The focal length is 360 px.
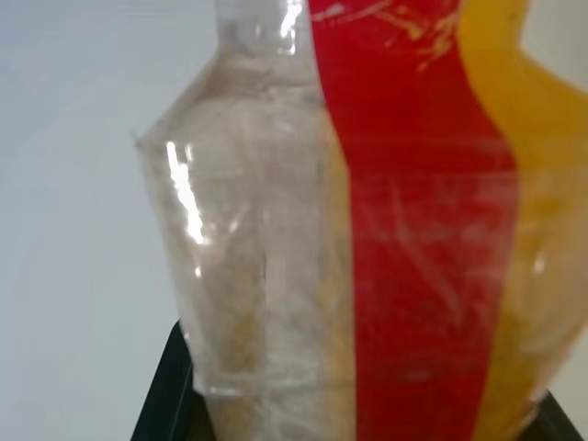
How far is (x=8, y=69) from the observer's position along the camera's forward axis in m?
0.256

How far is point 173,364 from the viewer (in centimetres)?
6.6

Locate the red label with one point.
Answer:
(412, 239)

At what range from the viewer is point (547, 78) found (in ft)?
0.732

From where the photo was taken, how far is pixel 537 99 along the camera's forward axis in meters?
0.221

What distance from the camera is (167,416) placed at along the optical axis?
5.9 centimetres

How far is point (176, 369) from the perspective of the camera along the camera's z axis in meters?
0.064

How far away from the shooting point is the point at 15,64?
0.256 m
